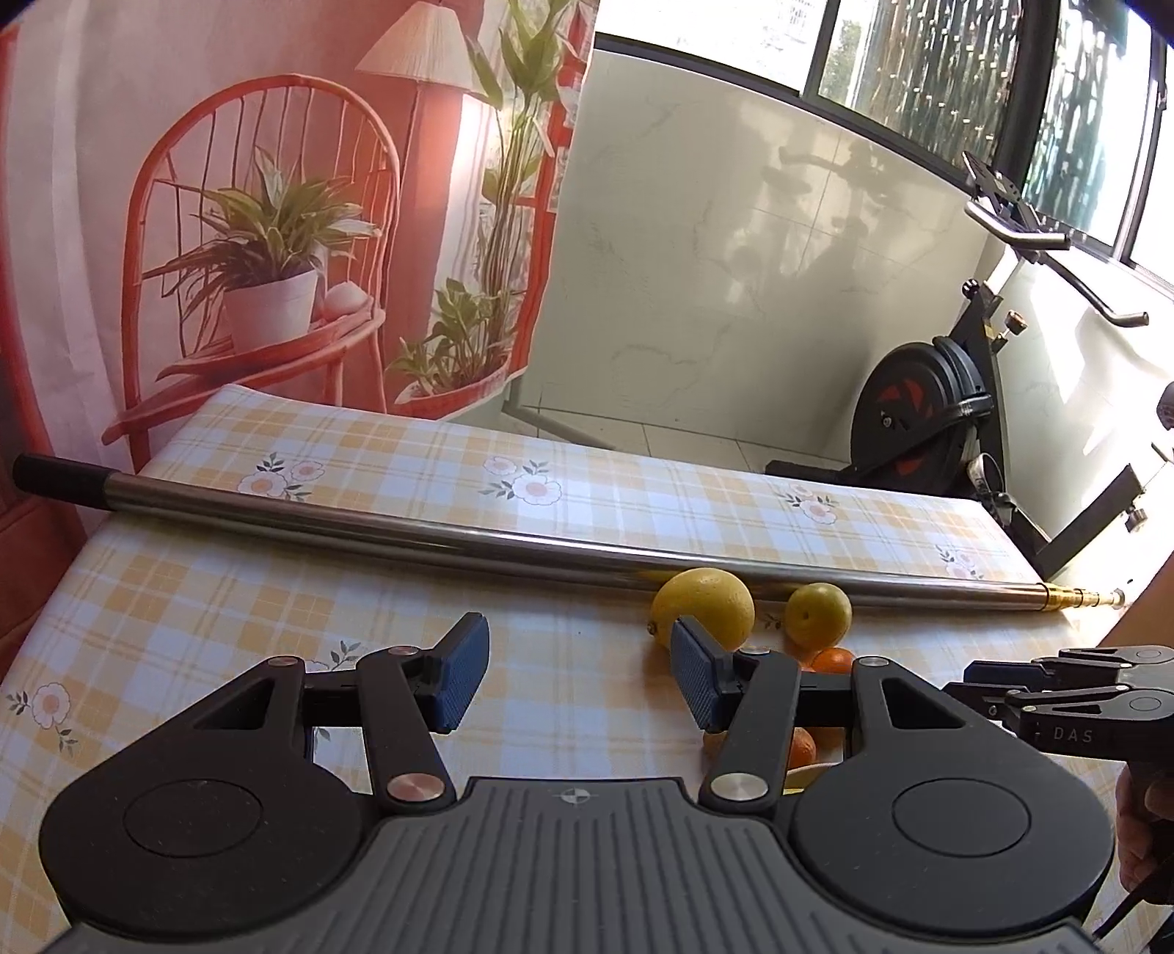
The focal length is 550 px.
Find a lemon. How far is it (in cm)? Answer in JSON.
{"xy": [711, 594], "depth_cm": 29.6}
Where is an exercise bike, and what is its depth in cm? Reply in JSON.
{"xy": [927, 422], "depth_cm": 109.5}
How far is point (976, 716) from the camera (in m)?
0.065
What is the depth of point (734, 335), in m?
1.393
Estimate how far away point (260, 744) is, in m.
0.062
